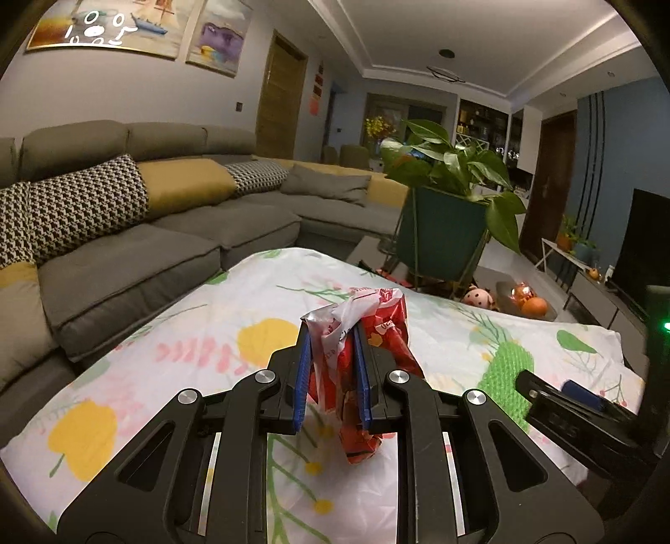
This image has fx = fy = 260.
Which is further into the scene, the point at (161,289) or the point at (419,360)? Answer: The point at (161,289).
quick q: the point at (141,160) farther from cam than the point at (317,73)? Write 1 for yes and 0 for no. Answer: 0
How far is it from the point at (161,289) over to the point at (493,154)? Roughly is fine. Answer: 0.77 m.
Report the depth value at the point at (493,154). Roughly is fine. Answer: 0.26 m.
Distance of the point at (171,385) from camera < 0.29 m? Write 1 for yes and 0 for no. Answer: 1
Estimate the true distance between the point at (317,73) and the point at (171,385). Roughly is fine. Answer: 4.07 m.
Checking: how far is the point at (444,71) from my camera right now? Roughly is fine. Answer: 2.41 m.
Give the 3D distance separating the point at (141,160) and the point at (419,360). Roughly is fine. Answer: 1.50 m.
